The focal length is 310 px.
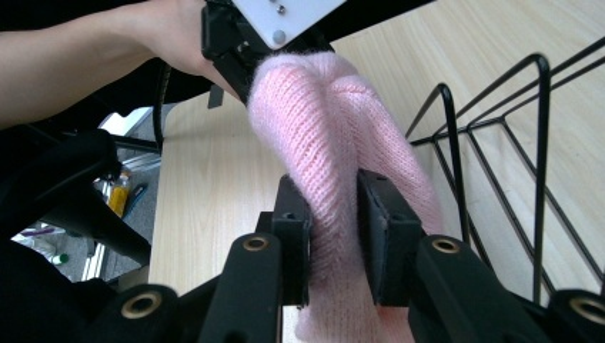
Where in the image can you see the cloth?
[336, 135]

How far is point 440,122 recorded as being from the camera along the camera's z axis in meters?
0.309

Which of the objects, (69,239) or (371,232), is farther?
(69,239)

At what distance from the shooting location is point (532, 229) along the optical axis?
0.239 meters

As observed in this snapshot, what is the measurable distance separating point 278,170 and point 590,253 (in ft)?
0.882

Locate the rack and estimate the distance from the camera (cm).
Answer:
(500, 172), 26.8 cm

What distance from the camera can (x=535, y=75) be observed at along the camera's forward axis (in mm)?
302

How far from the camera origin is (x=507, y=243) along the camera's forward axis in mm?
240

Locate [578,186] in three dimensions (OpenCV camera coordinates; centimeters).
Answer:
(21.9, 1.2, 24.4)

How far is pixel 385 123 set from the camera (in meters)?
0.129

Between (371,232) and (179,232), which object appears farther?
(179,232)

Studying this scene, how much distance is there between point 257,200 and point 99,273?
1154 millimetres

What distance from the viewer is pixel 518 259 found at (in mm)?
233

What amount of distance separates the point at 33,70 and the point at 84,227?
28.0 cm

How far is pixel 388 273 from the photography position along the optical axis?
77 mm

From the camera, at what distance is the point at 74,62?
0.287 meters

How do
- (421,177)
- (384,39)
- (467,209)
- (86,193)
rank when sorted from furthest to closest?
(86,193) → (384,39) → (467,209) → (421,177)

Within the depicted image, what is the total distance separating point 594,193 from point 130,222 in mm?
1386

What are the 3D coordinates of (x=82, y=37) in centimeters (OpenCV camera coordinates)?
(-19.5, -11.8, 27.2)
